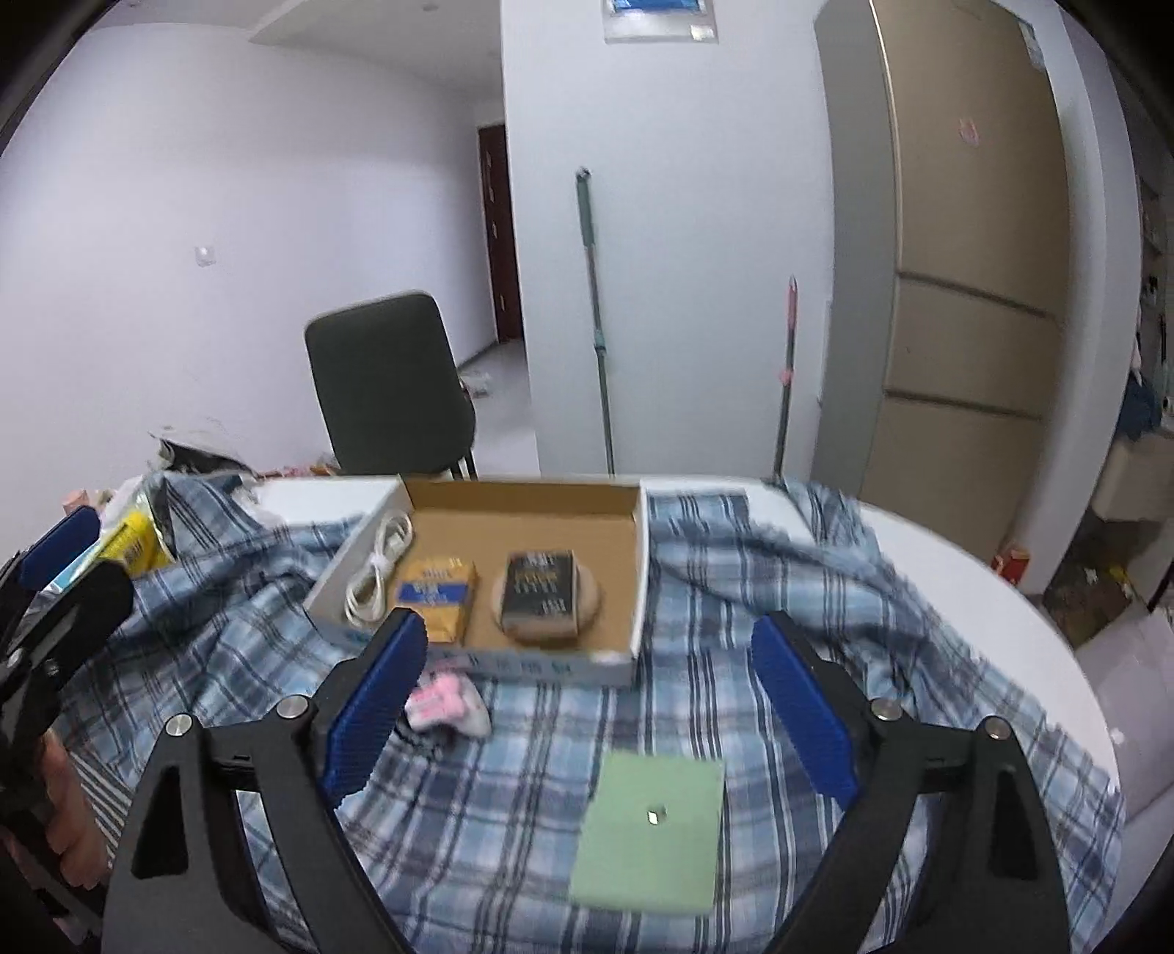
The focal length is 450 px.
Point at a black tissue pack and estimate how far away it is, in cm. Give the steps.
Location: (541, 591)
Opposite edges: (503, 593), (576, 593)
Span in pixels = 576 - 503 = 73 px
Physical span: about 4.9 cm
Depth = focal length * physical span / span in pixels = 450 * 4.9 / 73 = 30.2 cm
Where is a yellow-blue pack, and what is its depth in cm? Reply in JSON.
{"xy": [437, 595], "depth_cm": 32.2}
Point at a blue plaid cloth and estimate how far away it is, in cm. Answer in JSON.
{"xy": [720, 588], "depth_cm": 32.6}
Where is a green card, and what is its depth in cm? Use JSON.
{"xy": [650, 830], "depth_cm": 18.0}
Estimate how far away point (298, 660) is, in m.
0.29
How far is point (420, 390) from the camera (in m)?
1.09
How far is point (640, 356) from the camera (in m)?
1.34
